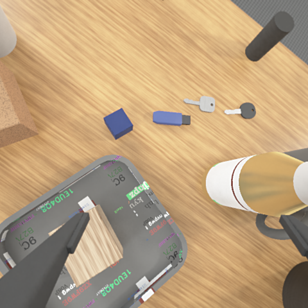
**Question:** Can you tell how far the bottle at (x=277, y=184) is from the camera?
**Answer:** 14 cm.

**Question:** If I'm looking through this camera, how far away is the plug at (x=171, y=118)?
**Answer:** 26 cm.

**Question:** Ranking the block at (x=94, y=248) and the key at (x=203, y=104) by distance from the camera, which comes out farther?
**Answer:** The key.

**Question:** Distance of the tray at (x=125, y=218) from the lens?
**Answer:** 24 cm.

**Question:** What depth would a depth sensor at the camera report for the spot at (x=45, y=16)?
**Answer:** 26 cm.

**Question:** Which is closer to where the photo was taken from, the spot at (x=264, y=18) or the spot at (x=259, y=126)?
**Answer:** The spot at (x=259, y=126).

**Question:** How far away does the spot at (x=105, y=112) sit from the point where this was shot?
**Answer:** 26 cm.

**Question:** What's the camera depth reading for the spot at (x=247, y=244)?
**Answer:** 26 cm.

